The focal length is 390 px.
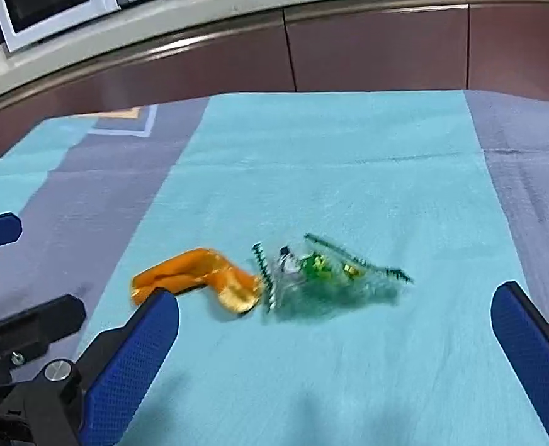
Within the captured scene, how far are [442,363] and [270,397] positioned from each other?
3.06 inches

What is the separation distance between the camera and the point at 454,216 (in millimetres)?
212

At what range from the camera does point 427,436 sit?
0.130 metres

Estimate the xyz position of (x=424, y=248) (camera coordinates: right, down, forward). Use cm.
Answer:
(8.2, 1.5, 20.1)

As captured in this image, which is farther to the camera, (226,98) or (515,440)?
(226,98)

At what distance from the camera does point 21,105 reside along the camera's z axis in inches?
25.82

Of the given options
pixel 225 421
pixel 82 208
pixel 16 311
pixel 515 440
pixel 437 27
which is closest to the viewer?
pixel 515 440

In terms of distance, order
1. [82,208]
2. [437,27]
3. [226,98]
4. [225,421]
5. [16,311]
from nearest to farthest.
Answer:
[225,421]
[16,311]
[82,208]
[226,98]
[437,27]

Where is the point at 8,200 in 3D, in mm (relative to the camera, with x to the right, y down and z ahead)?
(-300, -16, 359)

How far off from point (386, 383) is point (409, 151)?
0.174 metres

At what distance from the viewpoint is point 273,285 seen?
0.196m

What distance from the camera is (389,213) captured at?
0.745ft

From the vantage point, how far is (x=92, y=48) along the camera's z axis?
24.03 inches

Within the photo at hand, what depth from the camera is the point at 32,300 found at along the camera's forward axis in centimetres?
24.4

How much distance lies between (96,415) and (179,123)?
34.8cm

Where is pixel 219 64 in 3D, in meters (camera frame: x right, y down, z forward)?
(-0.103, -0.275, 0.637)

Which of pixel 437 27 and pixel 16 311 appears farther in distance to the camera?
pixel 437 27

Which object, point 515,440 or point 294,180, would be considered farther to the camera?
point 294,180

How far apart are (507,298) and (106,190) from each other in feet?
1.047

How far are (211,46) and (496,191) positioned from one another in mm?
554

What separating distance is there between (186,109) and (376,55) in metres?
0.405

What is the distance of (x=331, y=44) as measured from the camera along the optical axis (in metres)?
0.619

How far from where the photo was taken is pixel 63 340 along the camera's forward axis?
0.688 feet
